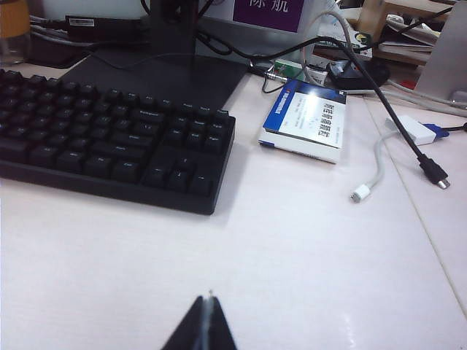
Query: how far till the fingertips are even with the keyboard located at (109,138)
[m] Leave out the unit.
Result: 0.225
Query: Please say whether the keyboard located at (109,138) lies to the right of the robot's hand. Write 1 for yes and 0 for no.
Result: 0
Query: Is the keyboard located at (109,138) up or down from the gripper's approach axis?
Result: down
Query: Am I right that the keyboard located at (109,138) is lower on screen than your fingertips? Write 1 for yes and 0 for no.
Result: 0
